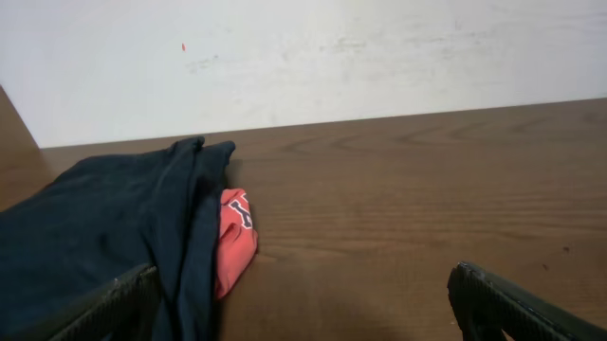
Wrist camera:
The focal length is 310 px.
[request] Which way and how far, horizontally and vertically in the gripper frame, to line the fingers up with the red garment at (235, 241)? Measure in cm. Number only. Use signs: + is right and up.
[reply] (-7, -13)
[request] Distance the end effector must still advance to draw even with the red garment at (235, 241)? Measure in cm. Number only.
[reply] 18
